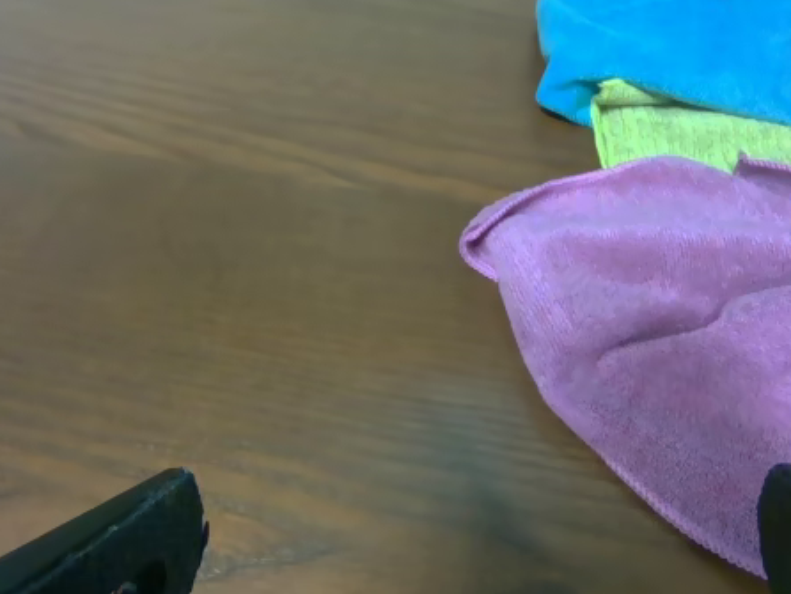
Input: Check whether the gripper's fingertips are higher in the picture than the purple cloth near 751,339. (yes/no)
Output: No
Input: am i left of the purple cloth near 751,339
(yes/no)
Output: Yes
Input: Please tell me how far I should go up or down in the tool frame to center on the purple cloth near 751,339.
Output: Down: 39 millimeters
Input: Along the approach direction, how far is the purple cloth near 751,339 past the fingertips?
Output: 133 millimeters
